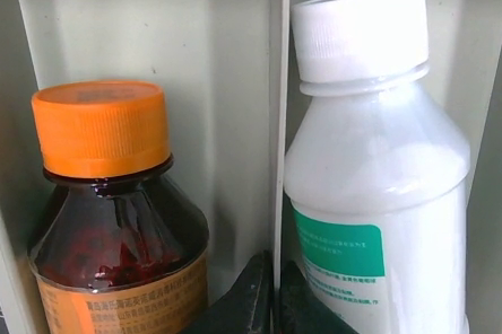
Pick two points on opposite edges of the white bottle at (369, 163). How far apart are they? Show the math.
Real size ≈ 4.5 cm
Edges: (286, 163), (468, 163)
Apparent size = 468 - 286 = 182 px
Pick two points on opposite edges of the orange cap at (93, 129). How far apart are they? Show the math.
Real size ≈ 2.8 cm
Edges: (38, 136), (166, 120)
Apparent size = sqrt((166 - 38)^2 + (136 - 120)^2) = 129 px
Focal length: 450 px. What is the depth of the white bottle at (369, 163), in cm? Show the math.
Distance from the camera = focal length * real size / apparent size = 450 * 4.5 / 182 = 11.1 cm
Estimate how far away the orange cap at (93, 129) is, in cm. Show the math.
Distance from the camera = focal length * real size / apparent size = 450 * 2.8 / 129 = 9.8 cm
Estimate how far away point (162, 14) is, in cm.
11.7
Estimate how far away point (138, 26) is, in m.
0.118
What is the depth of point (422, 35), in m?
0.101
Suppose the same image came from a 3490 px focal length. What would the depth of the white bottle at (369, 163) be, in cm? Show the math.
Distance from the camera = focal length * real size / apparent size = 3490 * 4.5 / 182 = 86.3 cm
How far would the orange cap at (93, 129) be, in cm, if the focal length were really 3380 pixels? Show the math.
Distance from the camera = focal length * real size / apparent size = 3380 * 2.8 / 129 = 73.4 cm
